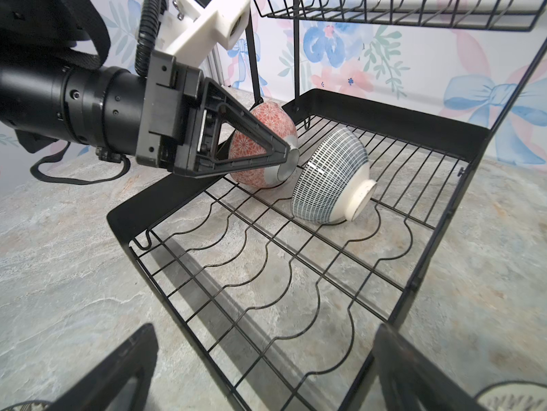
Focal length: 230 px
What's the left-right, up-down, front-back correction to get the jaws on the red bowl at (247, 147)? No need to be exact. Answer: 1 inch to the left, 1 inch up, 9 inches forward
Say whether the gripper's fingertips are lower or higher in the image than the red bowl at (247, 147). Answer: lower
